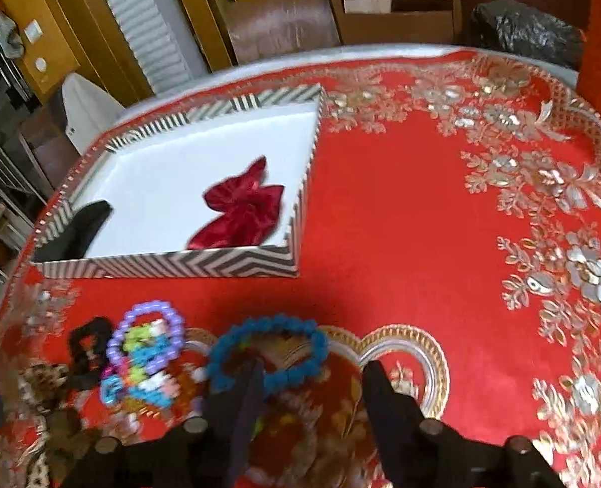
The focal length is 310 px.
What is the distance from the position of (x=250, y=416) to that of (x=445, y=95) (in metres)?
0.395

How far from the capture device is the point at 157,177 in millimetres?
335

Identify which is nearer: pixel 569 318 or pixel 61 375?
pixel 569 318

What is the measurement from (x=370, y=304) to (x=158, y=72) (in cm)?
124.7

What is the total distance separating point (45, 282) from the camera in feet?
0.955

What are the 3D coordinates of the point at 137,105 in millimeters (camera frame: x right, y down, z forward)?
(-383, -343, 606)

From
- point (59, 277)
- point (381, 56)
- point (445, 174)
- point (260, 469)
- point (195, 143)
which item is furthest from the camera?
point (381, 56)

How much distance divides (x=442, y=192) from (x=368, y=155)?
79mm

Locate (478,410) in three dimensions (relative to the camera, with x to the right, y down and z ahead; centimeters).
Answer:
(9.7, 8.6, 12.6)

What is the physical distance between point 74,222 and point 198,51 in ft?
3.674

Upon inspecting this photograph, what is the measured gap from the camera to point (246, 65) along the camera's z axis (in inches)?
21.28

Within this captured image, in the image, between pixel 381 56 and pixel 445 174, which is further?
pixel 381 56

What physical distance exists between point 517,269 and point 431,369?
9.5 cm

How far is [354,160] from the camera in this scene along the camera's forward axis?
270mm

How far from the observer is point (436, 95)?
32.7 centimetres

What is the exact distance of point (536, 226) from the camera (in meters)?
0.187

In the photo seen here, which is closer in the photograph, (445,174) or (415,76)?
(445,174)

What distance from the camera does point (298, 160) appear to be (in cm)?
28.3

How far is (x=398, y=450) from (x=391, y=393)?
2.4 cm

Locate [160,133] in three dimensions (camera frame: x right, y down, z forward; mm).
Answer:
(-195, -162, 383)

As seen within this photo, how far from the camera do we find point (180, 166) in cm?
33.3

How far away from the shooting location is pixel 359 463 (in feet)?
0.413

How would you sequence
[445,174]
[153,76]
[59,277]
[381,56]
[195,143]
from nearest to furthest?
[445,174]
[59,277]
[195,143]
[381,56]
[153,76]
